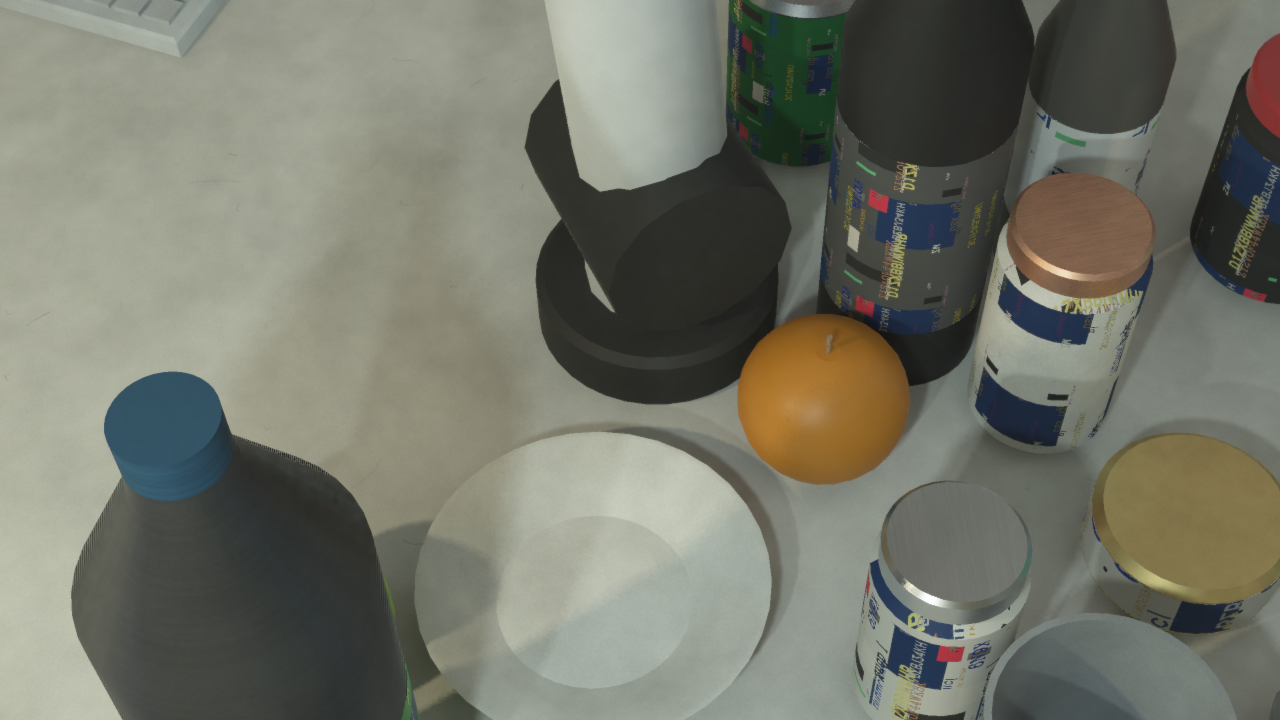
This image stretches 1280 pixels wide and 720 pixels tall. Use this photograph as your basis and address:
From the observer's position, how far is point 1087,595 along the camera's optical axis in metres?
0.785

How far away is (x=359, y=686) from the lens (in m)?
0.538

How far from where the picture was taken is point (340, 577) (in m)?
0.515

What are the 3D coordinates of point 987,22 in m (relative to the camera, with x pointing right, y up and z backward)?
(0.132, 0.128, -0.692)

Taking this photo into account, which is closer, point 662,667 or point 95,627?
point 95,627

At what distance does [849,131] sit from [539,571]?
0.231m

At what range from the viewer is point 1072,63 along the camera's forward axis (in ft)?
2.533

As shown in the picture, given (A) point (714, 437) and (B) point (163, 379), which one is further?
(A) point (714, 437)

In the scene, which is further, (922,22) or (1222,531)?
(1222,531)

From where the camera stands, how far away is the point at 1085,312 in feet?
2.431

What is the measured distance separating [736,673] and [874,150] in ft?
0.721

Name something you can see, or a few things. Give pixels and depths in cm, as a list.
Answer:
- can (1184, 533): 76.2 cm
- jar (940, 602): 65.5 cm

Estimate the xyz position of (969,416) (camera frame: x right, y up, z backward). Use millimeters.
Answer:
(152, -26, -842)

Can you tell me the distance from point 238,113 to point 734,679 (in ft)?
1.405

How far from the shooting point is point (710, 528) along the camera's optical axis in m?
0.793

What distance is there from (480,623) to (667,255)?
0.574 ft

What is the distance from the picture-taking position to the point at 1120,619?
0.682m

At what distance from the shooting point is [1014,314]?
0.761 meters
